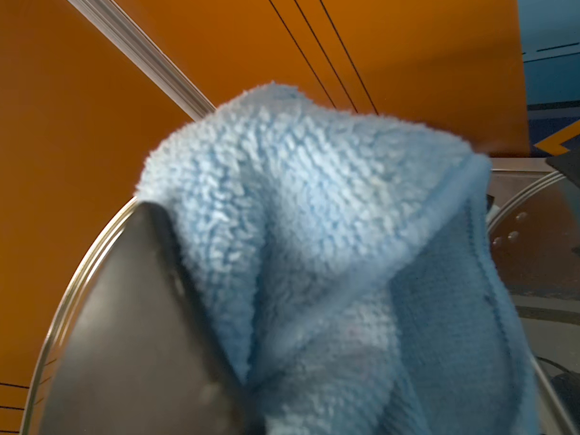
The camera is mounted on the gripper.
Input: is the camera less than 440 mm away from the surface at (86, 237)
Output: No
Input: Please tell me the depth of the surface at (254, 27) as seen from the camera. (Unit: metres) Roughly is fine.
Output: 0.50 m
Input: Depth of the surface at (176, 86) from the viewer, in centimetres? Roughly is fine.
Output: 71 cm
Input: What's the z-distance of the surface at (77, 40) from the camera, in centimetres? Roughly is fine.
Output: 59 cm
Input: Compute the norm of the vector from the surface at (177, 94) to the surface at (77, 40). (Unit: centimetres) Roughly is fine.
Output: 20 cm
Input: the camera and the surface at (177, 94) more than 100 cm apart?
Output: No
